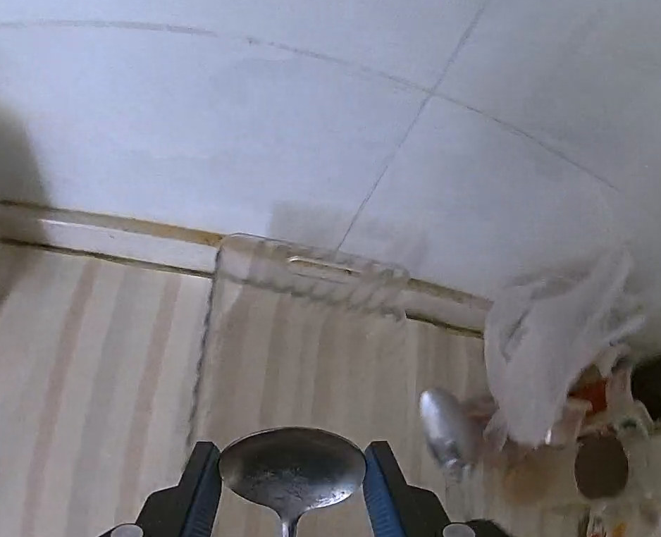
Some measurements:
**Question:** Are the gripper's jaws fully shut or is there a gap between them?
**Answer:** The jaws are partly open, with a gap between them.

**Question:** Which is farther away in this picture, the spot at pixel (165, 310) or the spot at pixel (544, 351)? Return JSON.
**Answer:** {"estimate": "spot at pixel (165, 310)"}

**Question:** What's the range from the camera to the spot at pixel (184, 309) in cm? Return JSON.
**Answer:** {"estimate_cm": 36.2}

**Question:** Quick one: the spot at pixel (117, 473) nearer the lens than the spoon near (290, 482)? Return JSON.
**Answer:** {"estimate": false}

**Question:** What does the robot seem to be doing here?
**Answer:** Handling a metal spoon

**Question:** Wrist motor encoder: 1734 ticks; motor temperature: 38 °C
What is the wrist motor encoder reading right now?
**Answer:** 1734 ticks

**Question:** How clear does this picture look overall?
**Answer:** It is rather soft and grainy, with somewhat dim, uneven lighting.

